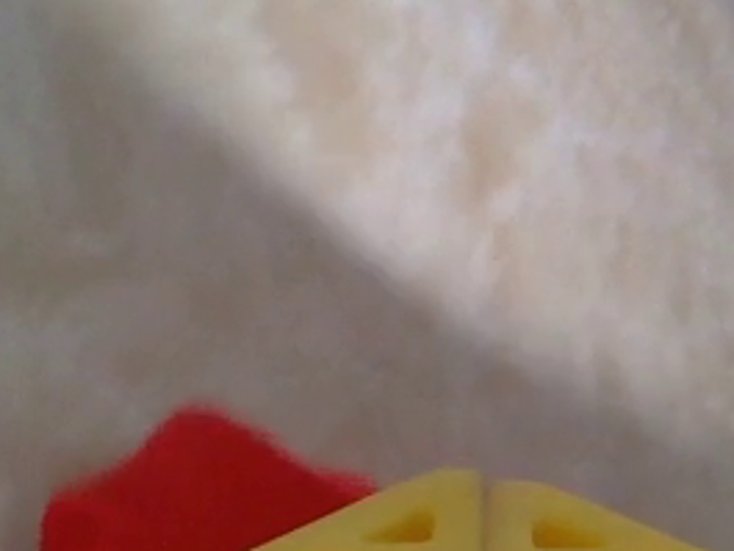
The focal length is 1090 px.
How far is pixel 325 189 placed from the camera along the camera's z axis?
37.7 cm

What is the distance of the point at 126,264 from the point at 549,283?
8.35 inches

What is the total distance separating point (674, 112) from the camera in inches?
22.27

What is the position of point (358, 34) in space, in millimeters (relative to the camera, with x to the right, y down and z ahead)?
(-3, -88, 391)

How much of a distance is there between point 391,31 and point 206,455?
0.583ft

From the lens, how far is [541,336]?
1.532 ft

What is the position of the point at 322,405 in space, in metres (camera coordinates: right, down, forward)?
(-0.014, 0.042, 0.374)

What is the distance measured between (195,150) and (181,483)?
0.10 m

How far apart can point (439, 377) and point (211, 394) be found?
10.7cm

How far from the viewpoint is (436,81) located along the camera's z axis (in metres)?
0.42

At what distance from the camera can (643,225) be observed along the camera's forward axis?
53.4 cm

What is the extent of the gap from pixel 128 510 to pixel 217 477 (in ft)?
0.08

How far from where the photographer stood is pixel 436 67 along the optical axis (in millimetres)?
422

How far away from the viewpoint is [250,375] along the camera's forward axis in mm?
352

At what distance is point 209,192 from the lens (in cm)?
34.1

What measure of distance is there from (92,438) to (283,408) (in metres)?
0.07

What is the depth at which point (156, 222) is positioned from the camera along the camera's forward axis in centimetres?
32.7

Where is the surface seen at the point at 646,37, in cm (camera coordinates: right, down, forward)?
(14.5, -12.3, 54.6)
